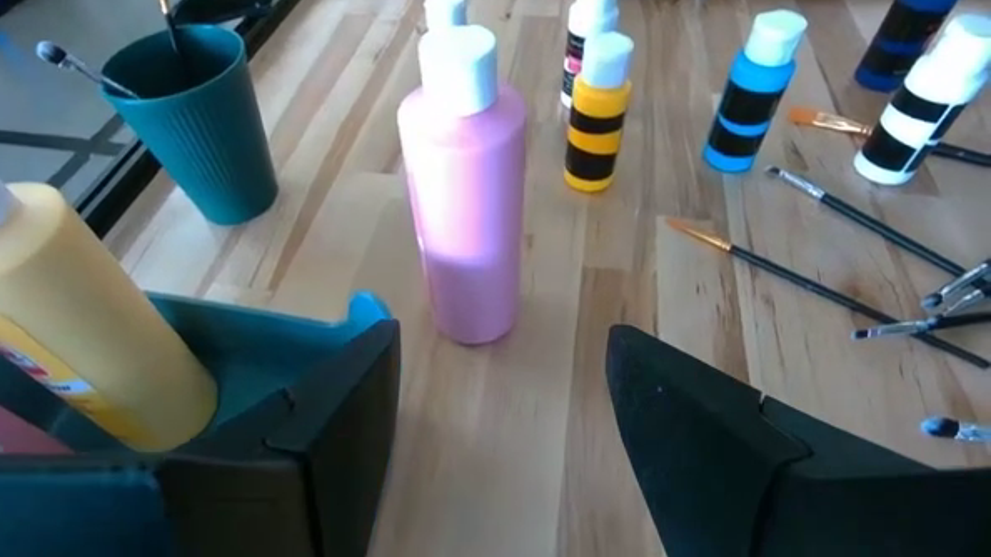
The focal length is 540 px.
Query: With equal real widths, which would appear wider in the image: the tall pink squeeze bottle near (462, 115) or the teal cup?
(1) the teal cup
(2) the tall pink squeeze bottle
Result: (2)
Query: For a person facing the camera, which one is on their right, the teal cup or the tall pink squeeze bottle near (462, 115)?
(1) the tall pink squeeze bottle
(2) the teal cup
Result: (2)
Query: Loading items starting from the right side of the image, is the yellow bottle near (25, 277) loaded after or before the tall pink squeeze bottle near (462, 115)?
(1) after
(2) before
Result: (1)
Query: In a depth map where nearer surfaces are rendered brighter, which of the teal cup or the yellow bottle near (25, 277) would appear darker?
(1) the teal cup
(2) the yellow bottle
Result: (1)
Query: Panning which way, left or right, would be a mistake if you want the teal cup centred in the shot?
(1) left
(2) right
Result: (2)
